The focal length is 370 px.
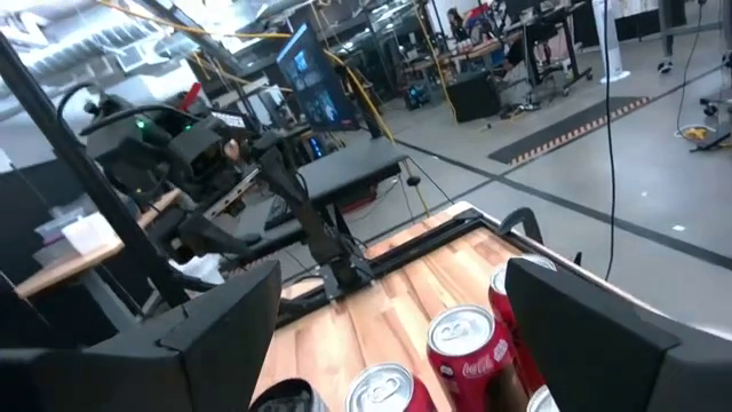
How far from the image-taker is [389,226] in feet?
10.612

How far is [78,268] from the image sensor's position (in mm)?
2105

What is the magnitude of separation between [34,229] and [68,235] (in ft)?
2.908

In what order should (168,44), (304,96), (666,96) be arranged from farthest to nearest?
(168,44)
(666,96)
(304,96)

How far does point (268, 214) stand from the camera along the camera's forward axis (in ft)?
4.935

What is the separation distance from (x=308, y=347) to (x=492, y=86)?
4.816m

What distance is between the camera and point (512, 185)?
3.028m

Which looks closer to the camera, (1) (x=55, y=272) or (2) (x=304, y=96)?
(2) (x=304, y=96)

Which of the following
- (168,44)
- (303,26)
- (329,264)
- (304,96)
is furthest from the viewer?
(168,44)

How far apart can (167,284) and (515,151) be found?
3.480 meters

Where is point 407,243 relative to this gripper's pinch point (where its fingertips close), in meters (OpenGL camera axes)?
(0.108, -0.073, -0.873)

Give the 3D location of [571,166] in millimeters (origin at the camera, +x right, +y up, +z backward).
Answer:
(1653, 334, -2926)

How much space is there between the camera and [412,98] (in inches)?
236.22

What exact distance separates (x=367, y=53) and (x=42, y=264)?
4.609 m

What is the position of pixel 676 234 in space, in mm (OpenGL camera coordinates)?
(1581, -128, -1850)

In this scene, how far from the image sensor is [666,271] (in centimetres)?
167.0

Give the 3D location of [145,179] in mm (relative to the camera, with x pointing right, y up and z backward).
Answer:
(-243, 33, -413)

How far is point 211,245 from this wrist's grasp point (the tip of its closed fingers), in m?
0.356

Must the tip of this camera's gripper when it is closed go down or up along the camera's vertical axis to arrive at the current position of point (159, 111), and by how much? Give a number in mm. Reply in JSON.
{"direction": "up", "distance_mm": 133}

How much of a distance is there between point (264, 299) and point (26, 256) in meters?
3.511

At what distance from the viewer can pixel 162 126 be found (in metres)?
0.424

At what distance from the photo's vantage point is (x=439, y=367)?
10.99 inches

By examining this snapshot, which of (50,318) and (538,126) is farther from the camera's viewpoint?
(538,126)

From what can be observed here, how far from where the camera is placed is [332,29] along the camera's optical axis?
5.267 m

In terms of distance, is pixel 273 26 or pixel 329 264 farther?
pixel 273 26

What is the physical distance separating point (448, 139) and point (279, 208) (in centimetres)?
379.3

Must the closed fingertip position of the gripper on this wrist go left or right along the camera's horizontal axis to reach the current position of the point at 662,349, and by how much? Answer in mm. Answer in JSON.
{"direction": "right", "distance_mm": 37}
